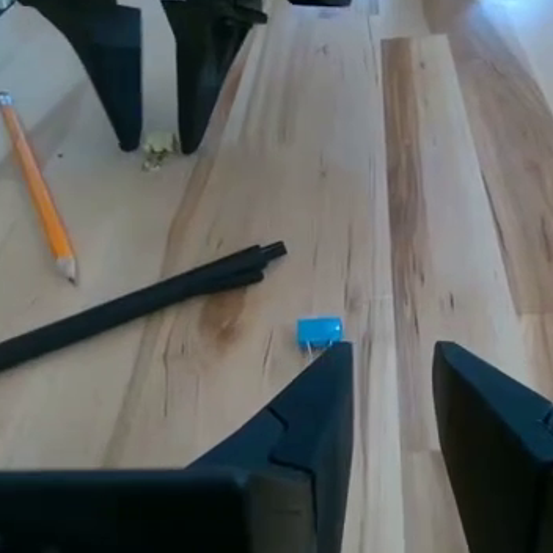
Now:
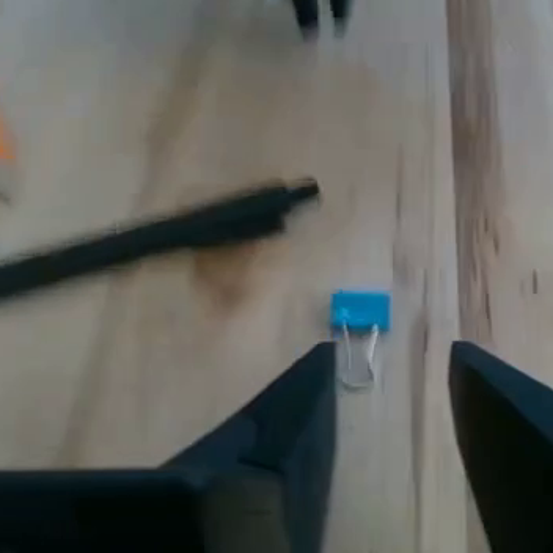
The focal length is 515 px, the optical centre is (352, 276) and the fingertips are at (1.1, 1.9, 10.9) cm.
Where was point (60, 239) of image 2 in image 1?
[109, 302]
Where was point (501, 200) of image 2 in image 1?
[426, 246]
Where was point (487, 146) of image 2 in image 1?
[415, 212]
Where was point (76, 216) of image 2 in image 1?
[119, 285]
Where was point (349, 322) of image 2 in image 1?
[312, 341]
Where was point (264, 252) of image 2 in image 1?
[250, 297]
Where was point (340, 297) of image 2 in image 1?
[303, 324]
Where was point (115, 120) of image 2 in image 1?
[145, 219]
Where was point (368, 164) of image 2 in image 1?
[325, 230]
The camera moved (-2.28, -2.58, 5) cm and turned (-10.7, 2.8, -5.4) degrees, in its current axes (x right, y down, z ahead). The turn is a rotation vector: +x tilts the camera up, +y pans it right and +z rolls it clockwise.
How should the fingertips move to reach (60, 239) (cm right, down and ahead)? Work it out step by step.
Match in image 1: (109, 302)
Lens distortion: small
Without the rotation = (109, 302) rotated by (10.7, -2.8, 5.4) degrees = (77, 180)
Disparity in y = 180 − 239 = -59 px
Pixels from centre = 180 − 276 = -96 px
Depth = (focal length × move down − pixels from centre × move ahead) / disparity = (515 × (-2.58) − (-96) × 5) / (-59) = (-1328.7 − (-480)) / (-59) = -848.7 / (-59) = 14.4 cm
Right of the camera = (x − centre x) × depth / focal length = (60 − 352) × 14.4 / 515 = -8.2 cm
Down from the camera = (y − centre y) × depth / focal length = (239 − 276) × 14.4 / 515 = -1.0 cm
From the fingertips = (right, down, depth) − fingertips = (-8.2, -1.0, 14.4) − (1.1, 1.9, 10.9) = (-9.3, -2.9, 3.5) cm
Between the fingers? no
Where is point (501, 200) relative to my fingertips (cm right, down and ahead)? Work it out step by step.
Match in image 1: (426, 246)
Lens distortion: small
Without the rotation = (426, 246) rotated by (10.7, -2.8, 5.4) degrees = (409, 154)
Disparity in x = 409 − 501 = -92 px
Pixels from centre = 409 − 352 = 57 px
Depth = (focal length × move right − pixels from centre × move ahead) / disparity = (515 × (-2.28) − 57 × 5) / (-92) = (-1174.2 − 285) / (-92) = -1459.2 / (-92) = 15.9 cm
Right of the camera = (x − centre x) × depth / focal length = (501 − 352) × 15.9 / 515 = 4.6 cm
Down from the camera = (y − centre y) × depth / focal length = (200 − 276) × 15.9 / 515 = -2.3 cm
From the fingertips = (right, down, depth) − fingertips = (4.6, -2.3, 15.9) − (1.1, 1.9, 10.9) = (3.5, -4.2, 5.0) cm
Between the fingers? no
